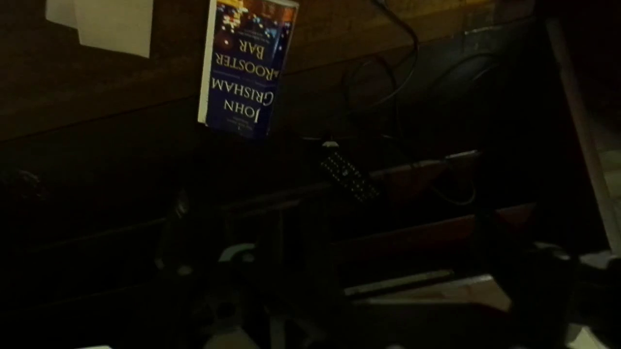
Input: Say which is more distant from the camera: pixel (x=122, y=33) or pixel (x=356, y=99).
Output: It's pixel (x=356, y=99).
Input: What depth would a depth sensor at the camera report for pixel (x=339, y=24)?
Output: Around 505 millimetres.
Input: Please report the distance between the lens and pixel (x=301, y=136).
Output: Roughly 610 millimetres.
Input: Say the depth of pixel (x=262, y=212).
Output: It's 691 millimetres away.
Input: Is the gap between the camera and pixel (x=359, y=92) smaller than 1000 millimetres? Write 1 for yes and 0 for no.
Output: 1
